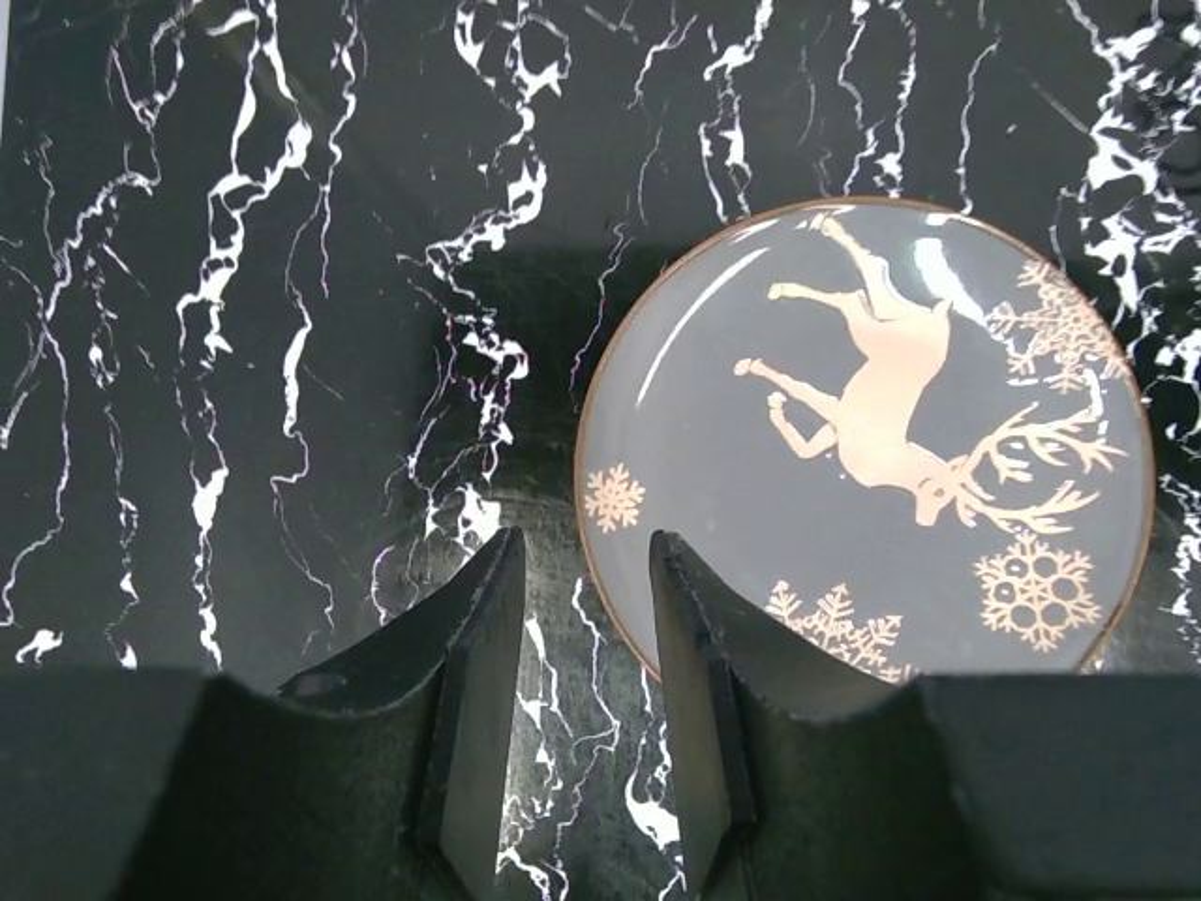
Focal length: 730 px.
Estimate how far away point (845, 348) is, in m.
0.28
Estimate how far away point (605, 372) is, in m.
0.28
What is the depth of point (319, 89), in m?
0.32
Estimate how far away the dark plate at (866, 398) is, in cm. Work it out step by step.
Real span ≈ 21.4 cm
Opposite edges: (583, 425), (1151, 452)
Span in pixels = √((1151 - 583)² + (452 - 425)²) = 569 px
Depth = focal length · real span / span in pixels = 730 · 21.4 / 569 = 27.5 cm
